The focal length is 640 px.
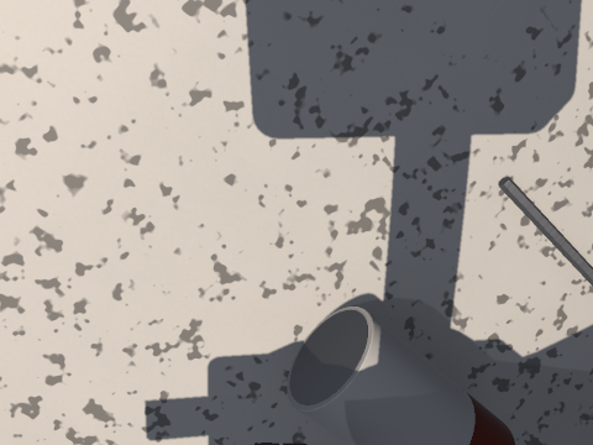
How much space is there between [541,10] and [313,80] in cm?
5.3

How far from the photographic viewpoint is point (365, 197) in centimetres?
14.3

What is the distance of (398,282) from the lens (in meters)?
0.15

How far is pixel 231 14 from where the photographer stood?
4.93 inches

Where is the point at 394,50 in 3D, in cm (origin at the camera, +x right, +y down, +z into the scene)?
(2.1, -3.6, 13.5)

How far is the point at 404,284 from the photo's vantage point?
0.498ft

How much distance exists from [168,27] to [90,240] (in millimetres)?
46

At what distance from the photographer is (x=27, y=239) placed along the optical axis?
0.424 ft

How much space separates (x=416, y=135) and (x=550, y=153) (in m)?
0.03

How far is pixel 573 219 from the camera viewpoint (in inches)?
6.18

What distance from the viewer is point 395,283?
151 mm

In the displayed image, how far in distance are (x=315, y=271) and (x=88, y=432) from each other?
6.4cm

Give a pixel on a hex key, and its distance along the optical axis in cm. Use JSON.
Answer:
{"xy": [576, 257], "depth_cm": 15.7}

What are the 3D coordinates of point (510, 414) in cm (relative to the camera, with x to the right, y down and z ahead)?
(5.7, 5.1, 17.1)

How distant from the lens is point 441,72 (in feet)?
0.45
